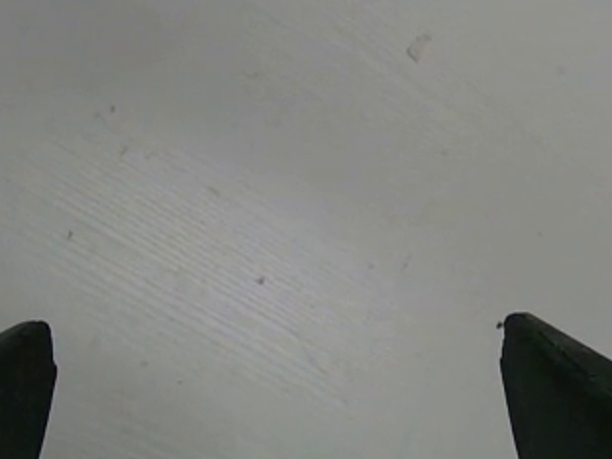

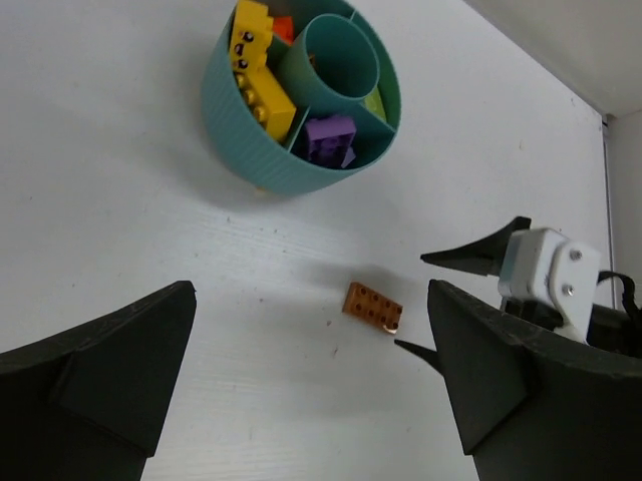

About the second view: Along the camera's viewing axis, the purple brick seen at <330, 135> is 26.2 cm out.
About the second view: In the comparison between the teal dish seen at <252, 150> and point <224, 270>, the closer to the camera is the teal dish seen at <252, 150>.
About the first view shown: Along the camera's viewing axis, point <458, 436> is 38.3 cm out.
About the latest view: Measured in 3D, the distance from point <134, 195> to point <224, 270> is 8.8 cm.
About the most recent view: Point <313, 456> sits 33.8 cm from the camera.
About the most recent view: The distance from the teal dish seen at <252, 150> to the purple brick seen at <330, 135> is 5.8 cm.
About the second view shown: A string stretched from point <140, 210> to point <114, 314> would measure 20.9 cm.
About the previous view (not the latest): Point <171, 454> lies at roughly 33.6 cm from the camera.
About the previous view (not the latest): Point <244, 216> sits 35.9 cm from the camera.
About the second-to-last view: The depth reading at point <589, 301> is 41.8 cm.
